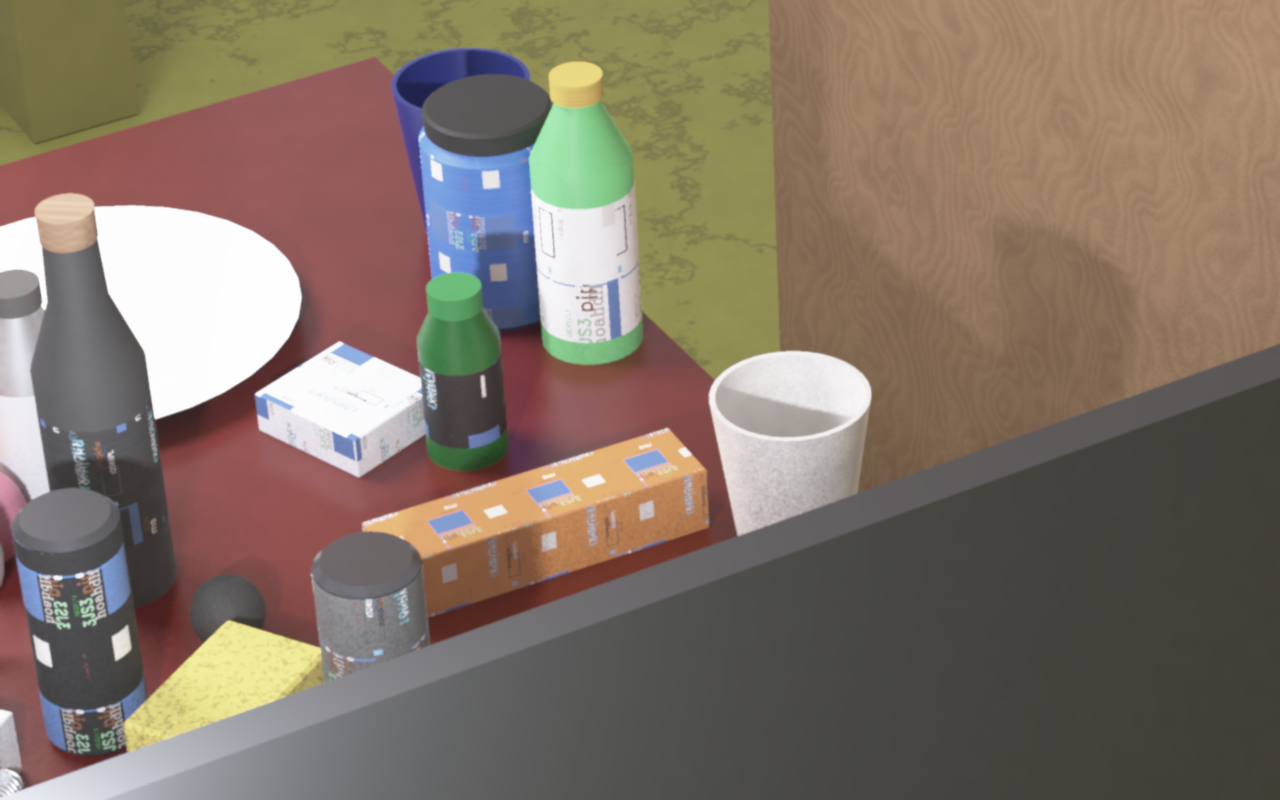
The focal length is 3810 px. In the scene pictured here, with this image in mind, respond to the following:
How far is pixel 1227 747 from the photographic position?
1.59m

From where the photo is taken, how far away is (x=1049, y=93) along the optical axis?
7.763ft

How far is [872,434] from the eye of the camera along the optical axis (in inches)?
108.05

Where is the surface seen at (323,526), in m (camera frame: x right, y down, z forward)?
(-0.173, 0.069, 2.082)

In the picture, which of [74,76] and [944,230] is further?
[74,76]

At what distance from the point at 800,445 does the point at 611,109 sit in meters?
1.81

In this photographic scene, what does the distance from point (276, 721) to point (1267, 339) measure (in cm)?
101.8

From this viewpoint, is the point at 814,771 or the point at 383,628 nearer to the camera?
the point at 814,771

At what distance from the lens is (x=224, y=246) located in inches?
90.93

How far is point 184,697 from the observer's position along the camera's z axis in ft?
6.21

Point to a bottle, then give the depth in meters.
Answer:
(461, 376), 2.085 meters

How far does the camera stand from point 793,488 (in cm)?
198.6

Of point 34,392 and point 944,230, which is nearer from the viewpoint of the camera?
point 34,392

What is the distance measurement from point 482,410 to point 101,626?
305mm

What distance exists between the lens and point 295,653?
1.92 meters

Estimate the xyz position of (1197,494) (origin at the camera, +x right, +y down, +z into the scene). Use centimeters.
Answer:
(22.1, 3.7, 150.8)

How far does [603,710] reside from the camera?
4.621 feet

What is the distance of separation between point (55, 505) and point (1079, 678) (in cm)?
58.3
